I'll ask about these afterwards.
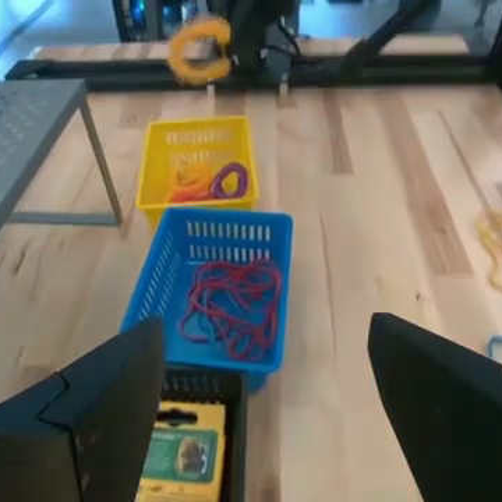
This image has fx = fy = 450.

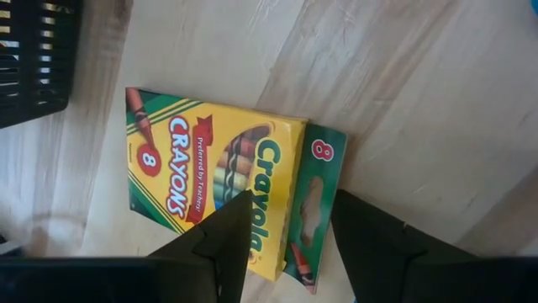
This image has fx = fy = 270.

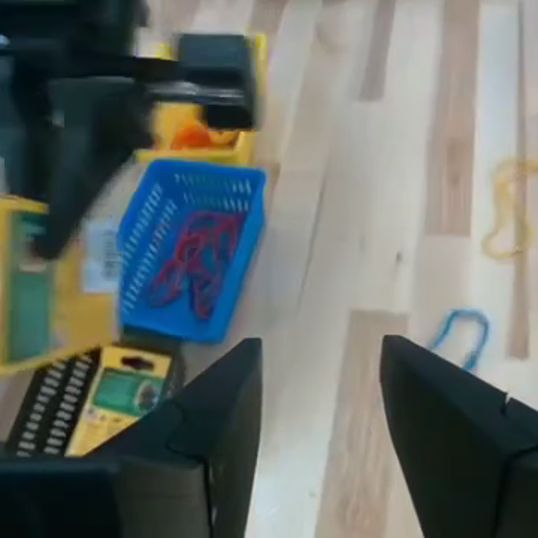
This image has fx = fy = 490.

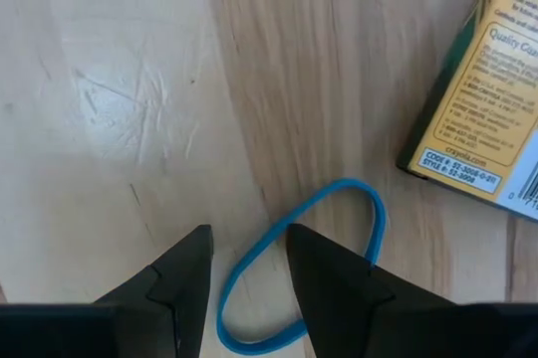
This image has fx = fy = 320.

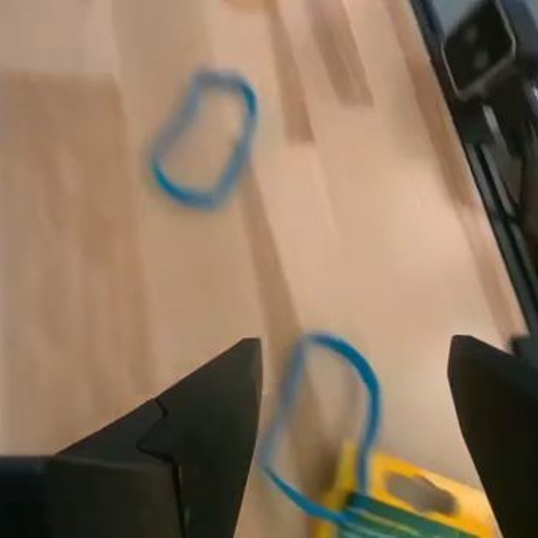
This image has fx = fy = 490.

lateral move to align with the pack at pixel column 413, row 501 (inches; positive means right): +1.0
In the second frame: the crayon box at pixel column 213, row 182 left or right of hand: left
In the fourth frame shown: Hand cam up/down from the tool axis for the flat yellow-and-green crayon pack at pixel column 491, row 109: up
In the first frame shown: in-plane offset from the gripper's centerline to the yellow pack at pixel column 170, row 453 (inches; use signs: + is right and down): [-2.0, +6.7]
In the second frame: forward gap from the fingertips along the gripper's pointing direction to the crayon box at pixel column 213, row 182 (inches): 0.5
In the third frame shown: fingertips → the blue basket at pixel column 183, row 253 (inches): 13.9
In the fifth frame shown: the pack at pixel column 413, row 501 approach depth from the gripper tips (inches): 1.7
